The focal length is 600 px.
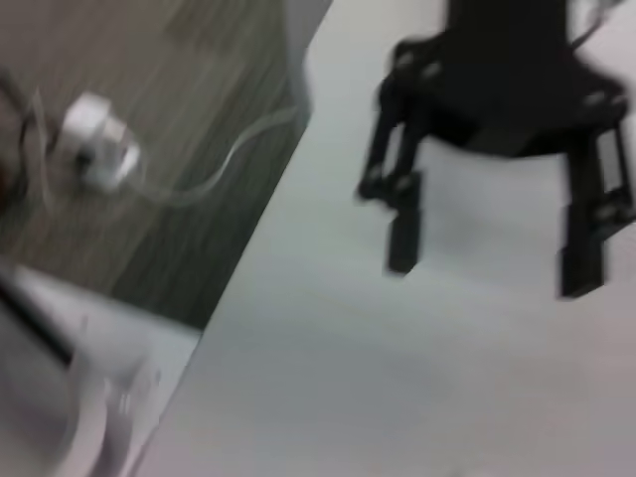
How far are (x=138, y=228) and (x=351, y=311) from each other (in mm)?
1030

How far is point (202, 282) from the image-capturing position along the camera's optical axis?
118.7cm

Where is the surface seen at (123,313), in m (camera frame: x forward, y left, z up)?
(0.868, 0.288, -0.106)

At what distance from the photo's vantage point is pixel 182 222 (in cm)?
125.5

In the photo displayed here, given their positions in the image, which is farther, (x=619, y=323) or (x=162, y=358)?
(x=162, y=358)

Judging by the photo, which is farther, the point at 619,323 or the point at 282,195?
the point at 282,195

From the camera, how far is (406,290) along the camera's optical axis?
1.014 feet

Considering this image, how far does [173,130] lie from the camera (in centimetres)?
137.0

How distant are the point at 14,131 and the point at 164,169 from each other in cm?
38.4

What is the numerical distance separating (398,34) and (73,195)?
1072 mm

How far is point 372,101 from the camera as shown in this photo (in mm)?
373

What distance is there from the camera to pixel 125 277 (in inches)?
47.16

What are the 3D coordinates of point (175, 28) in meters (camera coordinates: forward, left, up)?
(1.529, 0.376, 0.534)

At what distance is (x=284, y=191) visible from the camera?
0.342 meters

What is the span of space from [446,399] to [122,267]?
3.399 feet

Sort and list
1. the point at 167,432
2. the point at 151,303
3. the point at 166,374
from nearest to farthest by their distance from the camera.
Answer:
1. the point at 167,432
2. the point at 166,374
3. the point at 151,303

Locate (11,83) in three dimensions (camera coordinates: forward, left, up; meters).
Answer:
(1.443, 0.744, 0.371)

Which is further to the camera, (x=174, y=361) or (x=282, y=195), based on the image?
(x=174, y=361)

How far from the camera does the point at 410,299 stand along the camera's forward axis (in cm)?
30.6

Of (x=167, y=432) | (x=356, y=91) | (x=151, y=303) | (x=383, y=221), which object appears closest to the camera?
(x=167, y=432)

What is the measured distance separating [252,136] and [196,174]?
0.510ft

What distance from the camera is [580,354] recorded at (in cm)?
28.9

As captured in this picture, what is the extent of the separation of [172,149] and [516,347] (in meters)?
1.166
